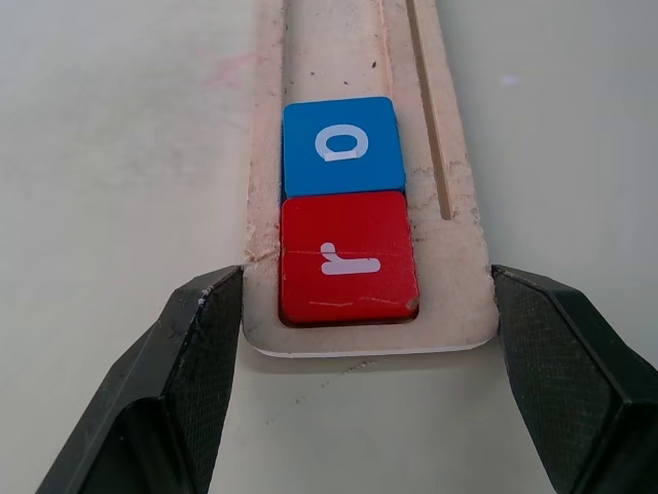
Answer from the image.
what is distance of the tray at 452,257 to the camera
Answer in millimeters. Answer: 98 millimeters.
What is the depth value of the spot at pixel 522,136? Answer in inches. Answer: 4.7 inches.
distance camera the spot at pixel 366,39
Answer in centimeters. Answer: 13.0 centimeters.
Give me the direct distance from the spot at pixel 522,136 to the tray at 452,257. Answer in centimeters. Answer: 4.9 centimeters.
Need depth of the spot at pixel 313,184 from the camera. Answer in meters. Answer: 0.103 meters.
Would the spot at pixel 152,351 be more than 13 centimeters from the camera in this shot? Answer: No.
